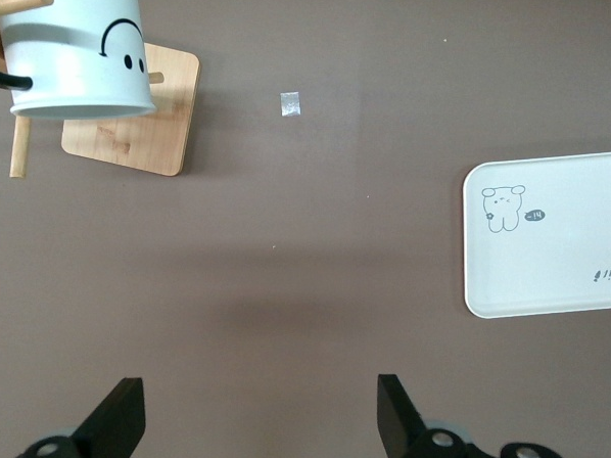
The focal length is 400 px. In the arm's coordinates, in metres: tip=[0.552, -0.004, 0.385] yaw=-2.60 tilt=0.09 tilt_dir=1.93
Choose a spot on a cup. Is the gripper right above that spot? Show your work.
Cup: pixel (75, 54)
Spot straight below the gripper: (285, 230)
Offset right in the image ≈ -0.119 m
Offset up in the image ≈ 0.159 m
Image right, in the arm's axes = (cos(yaw), sin(yaw)) = (cos(-2.60), sin(-2.60)) = (-0.857, -0.516)
Image up, in the arm's axes = (-sin(yaw), cos(yaw)) = (0.516, -0.857)
Move = offset right × image right + offset up × image up = -0.119 × (-0.857, -0.516) + 0.159 × (0.516, -0.857) = (0.184, -0.075) m
Goal = tip + move = (0.552, -0.004) + (0.184, -0.075) = (0.736, -0.079) m
Length of the move = √(0.184² + (-0.075)²) = 0.199 m
Lined up (within 0.02 m)? 0.199 ≥ 0.02, so no
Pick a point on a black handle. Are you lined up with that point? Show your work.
Black handle: pixel (6, 83)
Spot straight below the gripper: (285, 230)
Offset right in the image ≈ -0.152 m
Offset up in the image ≈ 0.141 m
Image right, in the arm's axes = (cos(yaw), sin(yaw)) = (cos(-2.60), sin(-2.60)) = (-0.857, -0.516)
Image up, in the arm's axes = (-sin(yaw), cos(yaw)) = (0.516, -0.857)
Move = offset right × image right + offset up × image up = -0.152 × (-0.857, -0.516) + 0.141 × (0.516, -0.857) = (0.203, -0.042) m
Goal = tip + move = (0.552, -0.004) + (0.203, -0.042) = (0.755, -0.046) m
Length of the move = √(0.203² + (-0.042)²) = 0.207 m
Lined up (within 0.02 m)? 0.207 ≥ 0.02, so no
